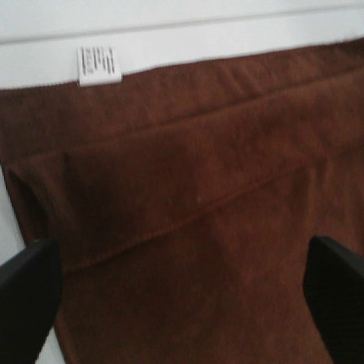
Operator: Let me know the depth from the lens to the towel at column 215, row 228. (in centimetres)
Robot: I'd say 23.3 centimetres.
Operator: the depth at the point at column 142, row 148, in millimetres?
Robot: It's roughly 232 millimetres from the lens.
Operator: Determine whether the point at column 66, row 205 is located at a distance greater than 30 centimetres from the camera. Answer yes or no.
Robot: No.
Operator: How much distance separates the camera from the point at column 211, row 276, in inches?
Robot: The camera is 8.8 inches from the point at column 211, row 276.
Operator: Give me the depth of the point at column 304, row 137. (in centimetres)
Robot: About 28.1 centimetres from the camera.
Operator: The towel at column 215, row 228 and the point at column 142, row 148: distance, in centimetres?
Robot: It's about 6.7 centimetres.
